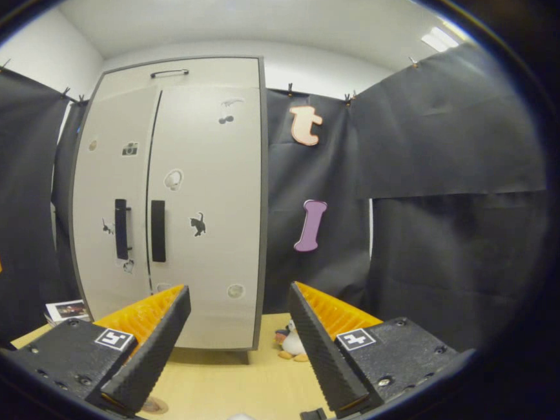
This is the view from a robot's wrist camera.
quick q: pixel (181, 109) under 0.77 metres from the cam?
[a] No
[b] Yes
b
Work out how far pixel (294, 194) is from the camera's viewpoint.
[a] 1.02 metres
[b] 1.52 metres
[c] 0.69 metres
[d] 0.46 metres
a
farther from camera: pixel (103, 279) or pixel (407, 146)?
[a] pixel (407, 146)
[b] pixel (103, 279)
a
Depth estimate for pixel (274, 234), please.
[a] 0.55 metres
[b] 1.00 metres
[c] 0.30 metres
b
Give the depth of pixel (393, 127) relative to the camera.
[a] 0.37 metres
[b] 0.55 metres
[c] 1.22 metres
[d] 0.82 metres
d
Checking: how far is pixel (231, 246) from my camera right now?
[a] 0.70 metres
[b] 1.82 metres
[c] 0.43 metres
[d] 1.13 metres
c
